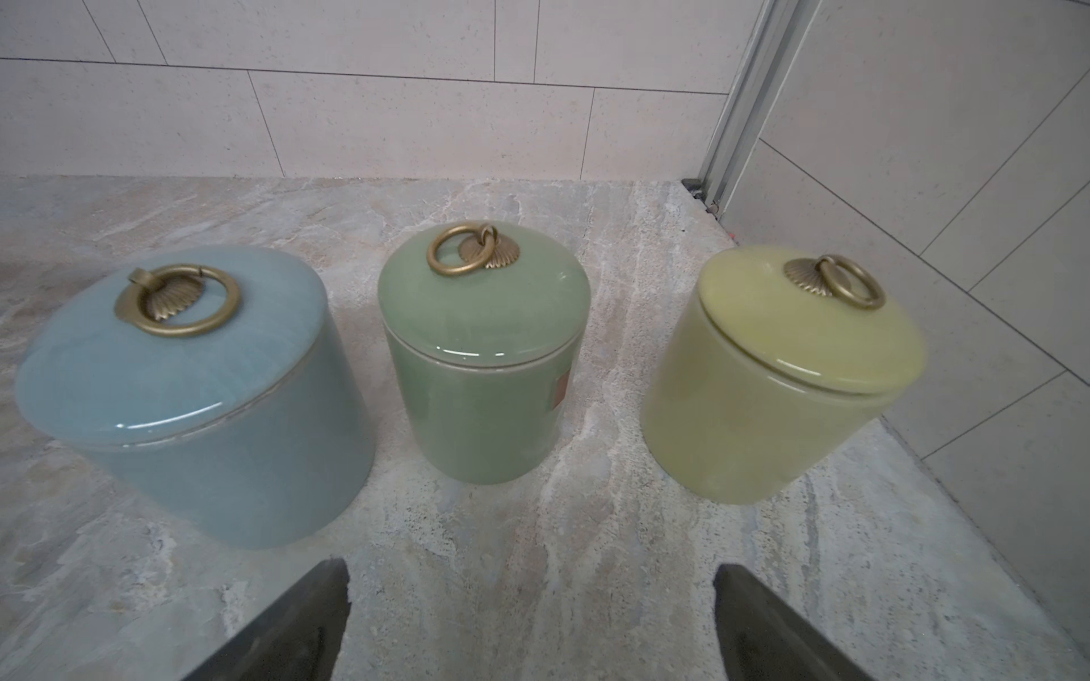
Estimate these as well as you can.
If the yellow-green canister located at (796, 350) tows the brass knob located at (164, 289) behind it, which way is the pair heading in the image, right or left? Answer: Right
If you stood in front of the camera looking at it, would the tea canister located at (187, 374) be on your left? Answer: No
From the point of view of a person staring straight into this camera, is the brass knob located at (164, 289) toward their left or right? Answer: Right
Is the tea canister located at (187, 374) closer to the image's right edge than to its left edge? Answer: No
When adding a border on one side to centre the yellow-green canister located at (796, 350), which side is left without a border, right or left? Answer: Left
